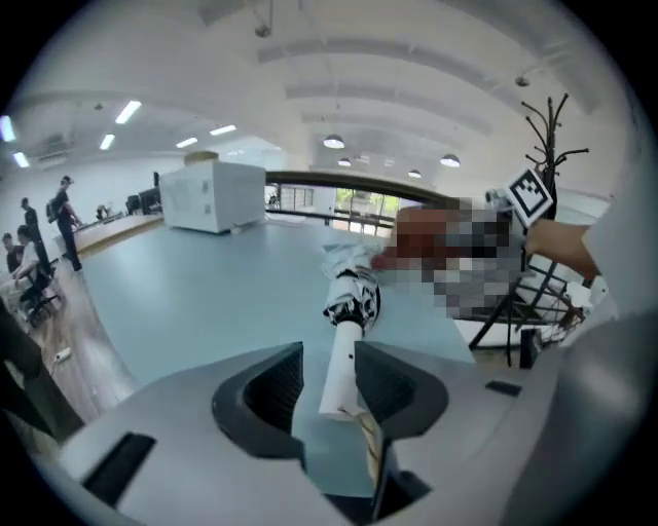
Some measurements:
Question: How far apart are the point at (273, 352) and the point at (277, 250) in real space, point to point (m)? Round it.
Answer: roughly 0.40 m

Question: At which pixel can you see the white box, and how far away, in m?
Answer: (211, 196), 0.43 m

